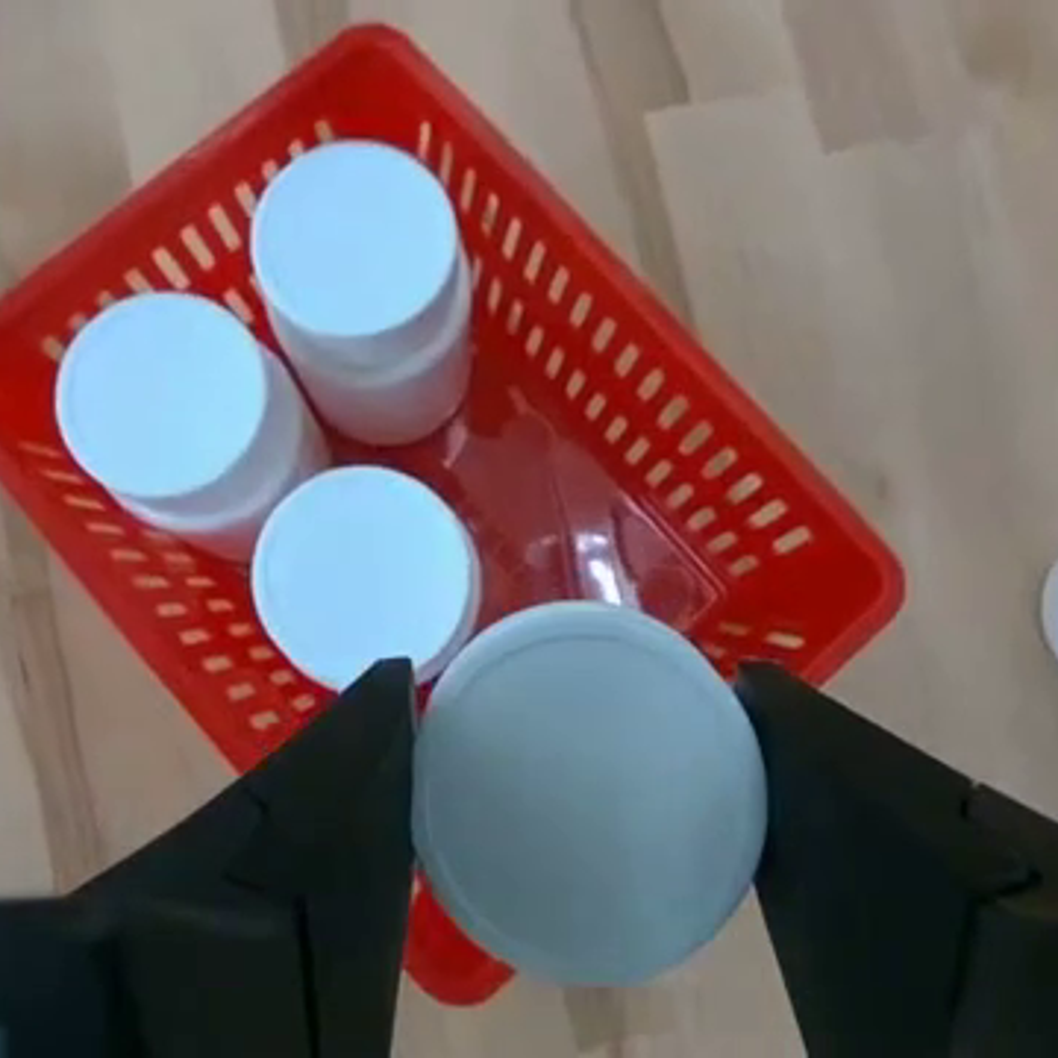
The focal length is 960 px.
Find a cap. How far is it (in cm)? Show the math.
Pixel: (586, 750)
Opposite edges: (590, 603), (590, 983)
Apparent size = 983 - 603 = 380 px
Actual size ≈ 3.6 cm
Distance = focal length × actual size / apparent size = 960 × 3.6 / 380 = 9.1 cm
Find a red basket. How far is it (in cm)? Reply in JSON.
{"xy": [592, 368], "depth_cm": 20.4}
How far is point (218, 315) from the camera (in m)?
0.160
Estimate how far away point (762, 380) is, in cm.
23.6
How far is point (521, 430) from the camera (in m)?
0.230
